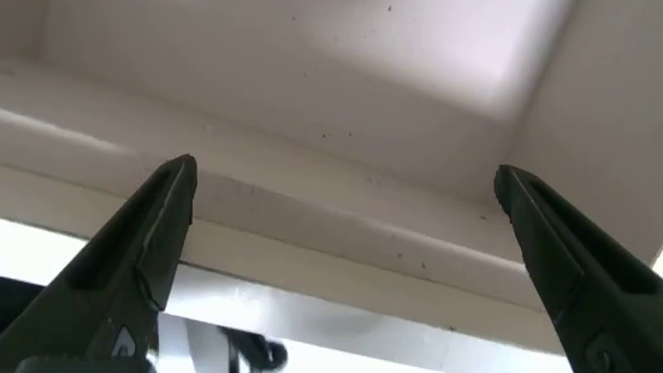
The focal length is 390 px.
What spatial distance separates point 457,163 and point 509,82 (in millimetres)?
67

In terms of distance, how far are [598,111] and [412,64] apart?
113mm

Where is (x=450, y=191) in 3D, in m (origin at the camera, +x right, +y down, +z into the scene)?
(0.088, 0.004, 0.293)

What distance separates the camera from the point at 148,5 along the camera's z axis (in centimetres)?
23.3

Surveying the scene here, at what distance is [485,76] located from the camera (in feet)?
0.91

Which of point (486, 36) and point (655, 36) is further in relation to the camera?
point (486, 36)

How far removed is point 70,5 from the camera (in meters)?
0.23

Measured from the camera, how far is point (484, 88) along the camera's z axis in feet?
0.91

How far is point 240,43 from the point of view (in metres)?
0.25

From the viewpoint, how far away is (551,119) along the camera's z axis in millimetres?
257

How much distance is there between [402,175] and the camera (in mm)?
285

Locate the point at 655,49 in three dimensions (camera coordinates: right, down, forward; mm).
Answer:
(166, -70, 204)

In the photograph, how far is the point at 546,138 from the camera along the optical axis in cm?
25.7

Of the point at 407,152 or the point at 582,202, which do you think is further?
the point at 407,152

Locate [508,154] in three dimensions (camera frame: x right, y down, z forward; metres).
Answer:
(0.129, -0.023, 0.289)

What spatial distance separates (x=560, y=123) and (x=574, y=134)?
0.02 m

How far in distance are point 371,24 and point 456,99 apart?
0.261 feet

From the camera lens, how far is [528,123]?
0.28 meters

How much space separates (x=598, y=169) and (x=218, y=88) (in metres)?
0.23

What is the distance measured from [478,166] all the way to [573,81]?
0.08 m

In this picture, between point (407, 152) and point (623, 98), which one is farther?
point (407, 152)
